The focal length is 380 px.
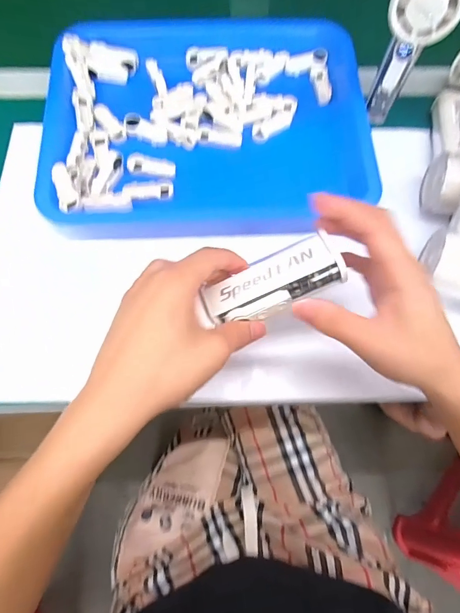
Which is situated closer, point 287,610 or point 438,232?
point 287,610

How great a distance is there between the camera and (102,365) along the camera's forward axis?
0.710 ft

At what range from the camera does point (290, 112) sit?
430 millimetres

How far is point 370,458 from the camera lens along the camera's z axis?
1.04 m

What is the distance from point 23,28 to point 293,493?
46.80 inches

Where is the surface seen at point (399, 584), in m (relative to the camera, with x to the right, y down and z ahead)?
(0.173, 0.284, 0.387)

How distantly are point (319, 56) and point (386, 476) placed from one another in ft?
3.24

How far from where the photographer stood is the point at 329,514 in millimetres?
400

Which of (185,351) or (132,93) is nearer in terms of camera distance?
(185,351)

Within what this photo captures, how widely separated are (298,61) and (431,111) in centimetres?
16.4

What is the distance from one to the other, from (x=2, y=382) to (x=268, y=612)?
31.5 cm

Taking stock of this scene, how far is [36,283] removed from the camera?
1.333 ft

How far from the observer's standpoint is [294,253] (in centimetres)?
27.1

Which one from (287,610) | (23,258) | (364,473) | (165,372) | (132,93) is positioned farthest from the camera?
(364,473)

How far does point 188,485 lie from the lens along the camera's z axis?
45.7 centimetres

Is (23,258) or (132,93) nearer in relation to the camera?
(23,258)

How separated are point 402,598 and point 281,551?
0.416 ft

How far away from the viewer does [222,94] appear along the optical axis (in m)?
0.42

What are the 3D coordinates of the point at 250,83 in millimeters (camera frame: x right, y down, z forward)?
(23, -253, 429)

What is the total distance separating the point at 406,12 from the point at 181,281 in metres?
0.31

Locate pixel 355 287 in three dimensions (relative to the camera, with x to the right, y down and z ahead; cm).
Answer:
(10.3, -1.5, 30.9)

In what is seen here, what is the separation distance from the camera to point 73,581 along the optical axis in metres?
0.86

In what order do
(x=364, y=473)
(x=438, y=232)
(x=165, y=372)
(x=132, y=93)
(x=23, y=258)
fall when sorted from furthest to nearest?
(x=364, y=473) → (x=132, y=93) → (x=23, y=258) → (x=438, y=232) → (x=165, y=372)
